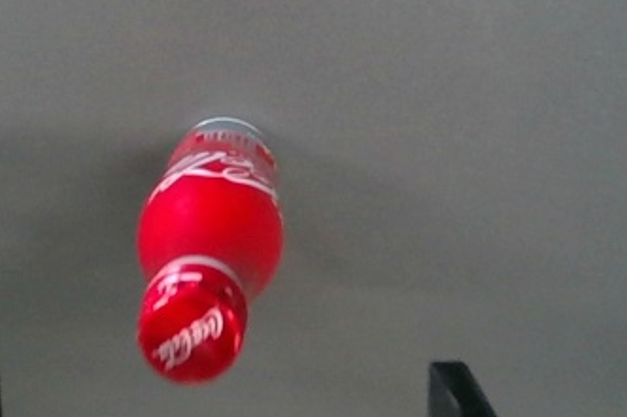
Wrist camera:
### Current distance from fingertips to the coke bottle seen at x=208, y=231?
0.069 m.

